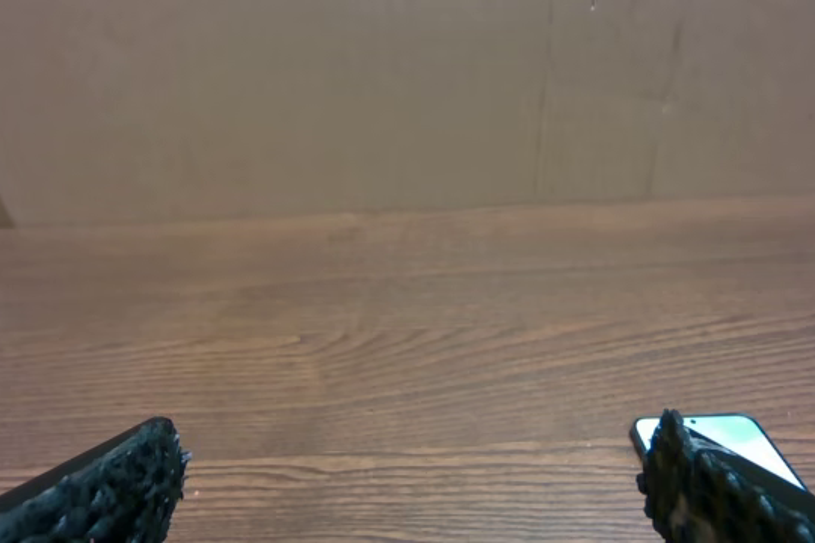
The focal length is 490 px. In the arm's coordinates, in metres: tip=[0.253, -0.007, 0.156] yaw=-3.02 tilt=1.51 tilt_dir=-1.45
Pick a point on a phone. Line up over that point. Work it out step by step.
Phone: at (744, 436)
Where the gripper would land: below the picture
Offset right in the picture ≈ 0.187 m
Offset up in the picture ≈ 0.135 m
Picture right, in the arm's axes = (cos(yaw), sin(yaw)) = (cos(-3.02), sin(-3.02)) = (-0.993, -0.121)
Picture up, in the arm's axes = (-sin(yaw), cos(yaw)) = (0.121, -0.993)
Move = offset right × picture right + offset up × picture up = 0.187 × (-0.993, -0.121) + 0.135 × (0.121, -0.993) = (-0.169, -0.157) m
Target = tip + move = (0.253, -0.007) + (-0.169, -0.157) = (0.084, -0.164) m
Length of the move = √((-0.169)² + (-0.157)²) = 0.231 m
Already lined up (within 0.02 m)? 0.231 ≥ 0.02, so no
